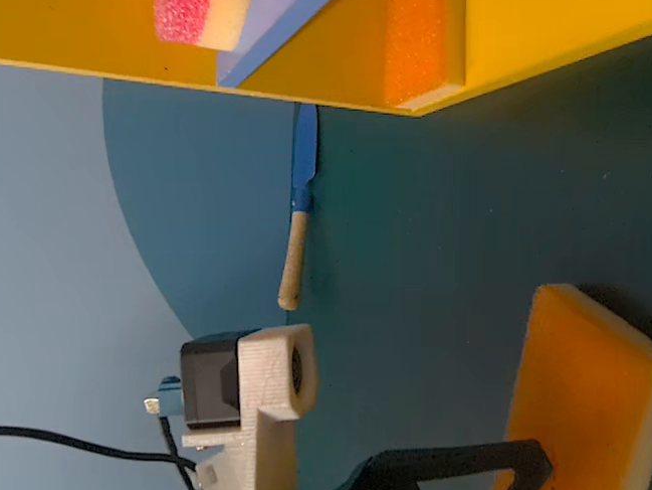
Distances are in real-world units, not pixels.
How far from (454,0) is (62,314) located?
21.89 inches

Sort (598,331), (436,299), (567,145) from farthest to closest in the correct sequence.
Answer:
(436,299)
(567,145)
(598,331)

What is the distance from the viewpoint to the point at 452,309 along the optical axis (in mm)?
423

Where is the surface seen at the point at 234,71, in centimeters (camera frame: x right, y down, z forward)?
(-4.7, -8.9, 36.9)

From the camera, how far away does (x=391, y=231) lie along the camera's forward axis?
51.2cm

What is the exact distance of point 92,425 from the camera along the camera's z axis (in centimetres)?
77.7

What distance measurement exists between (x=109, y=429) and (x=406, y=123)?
0.492 metres

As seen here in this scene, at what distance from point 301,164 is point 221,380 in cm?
47.4

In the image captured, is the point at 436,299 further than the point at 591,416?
Yes

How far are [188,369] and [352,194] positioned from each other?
0.352 metres

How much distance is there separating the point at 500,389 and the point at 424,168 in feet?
0.511

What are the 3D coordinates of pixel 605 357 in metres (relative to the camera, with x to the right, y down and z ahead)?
(0.113, 0.041, 0.264)

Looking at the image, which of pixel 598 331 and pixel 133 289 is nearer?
pixel 598 331

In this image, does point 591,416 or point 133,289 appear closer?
point 591,416

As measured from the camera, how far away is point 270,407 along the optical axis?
0.243 m

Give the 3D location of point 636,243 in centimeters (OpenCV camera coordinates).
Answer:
(13.3, -0.1, 27.6)

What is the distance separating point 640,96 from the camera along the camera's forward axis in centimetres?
27.4

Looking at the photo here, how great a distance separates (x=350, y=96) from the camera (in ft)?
1.427

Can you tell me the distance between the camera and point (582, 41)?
0.293 metres

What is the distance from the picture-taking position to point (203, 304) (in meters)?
0.807

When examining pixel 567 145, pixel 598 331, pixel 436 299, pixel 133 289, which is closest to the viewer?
pixel 598 331

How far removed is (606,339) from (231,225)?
1.944 feet

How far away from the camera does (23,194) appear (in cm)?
74.4
